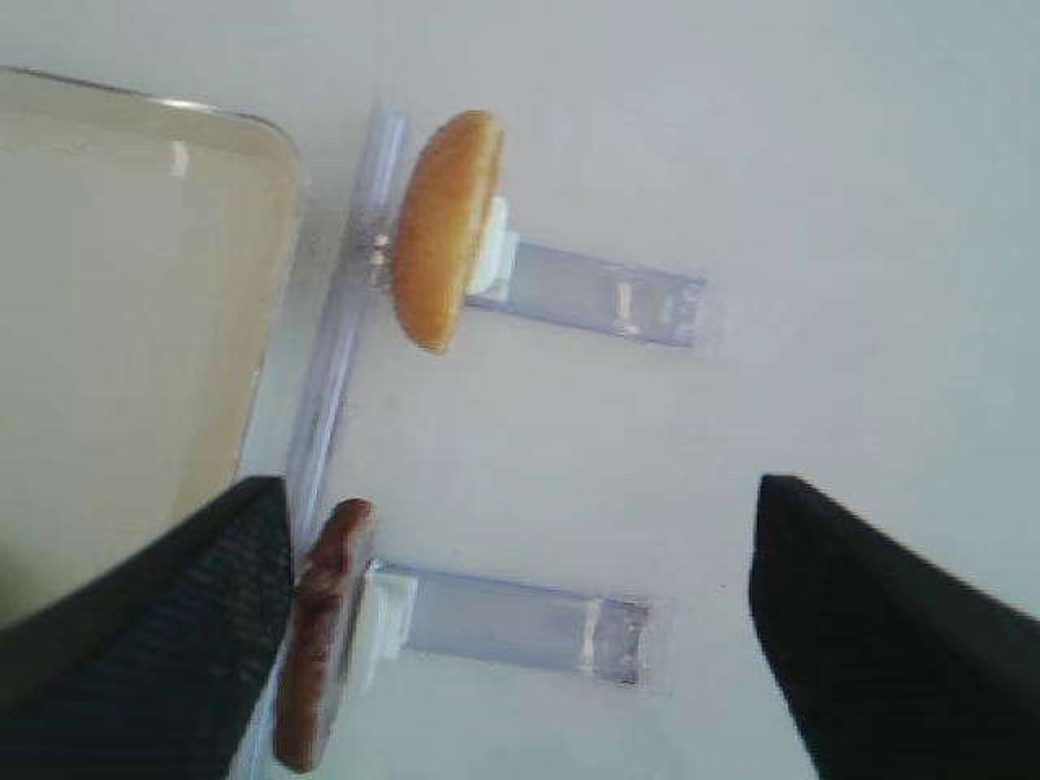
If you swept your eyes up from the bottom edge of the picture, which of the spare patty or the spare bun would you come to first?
the spare patty
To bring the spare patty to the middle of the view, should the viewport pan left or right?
left
